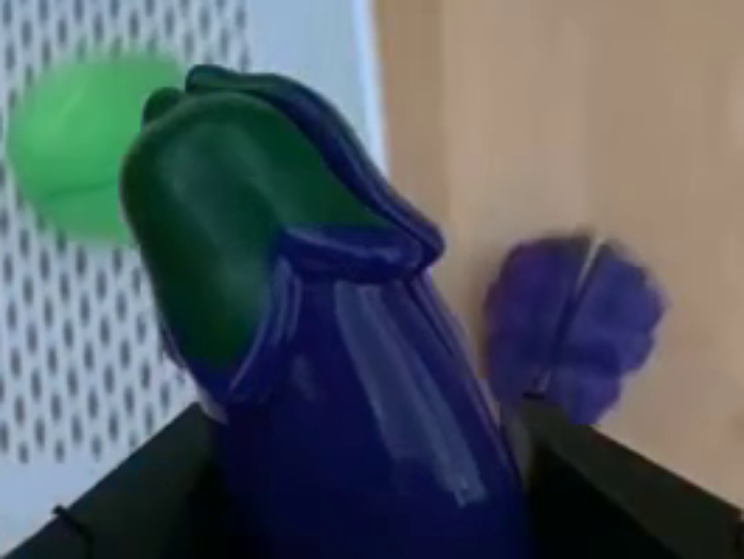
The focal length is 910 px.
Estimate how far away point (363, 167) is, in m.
0.09
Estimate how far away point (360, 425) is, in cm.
8.1
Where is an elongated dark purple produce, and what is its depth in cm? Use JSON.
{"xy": [332, 391], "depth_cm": 8.2}
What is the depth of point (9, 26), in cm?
27.7
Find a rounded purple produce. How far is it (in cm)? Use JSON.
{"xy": [576, 321], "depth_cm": 24.7}
